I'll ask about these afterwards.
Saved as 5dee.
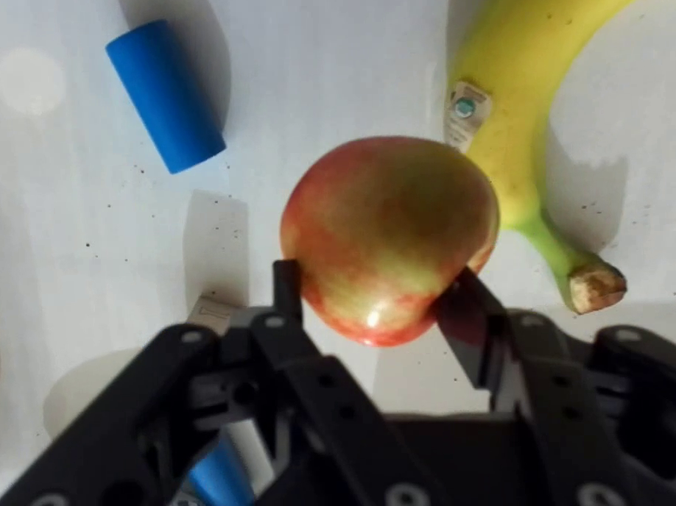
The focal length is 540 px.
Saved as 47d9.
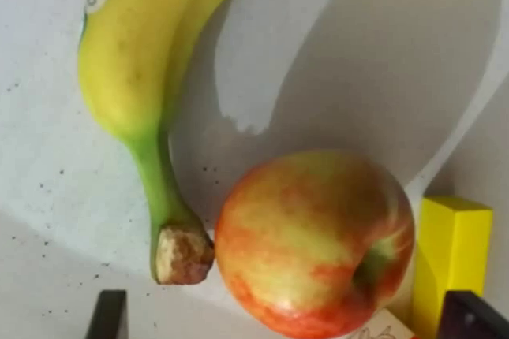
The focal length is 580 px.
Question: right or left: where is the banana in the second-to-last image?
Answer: right

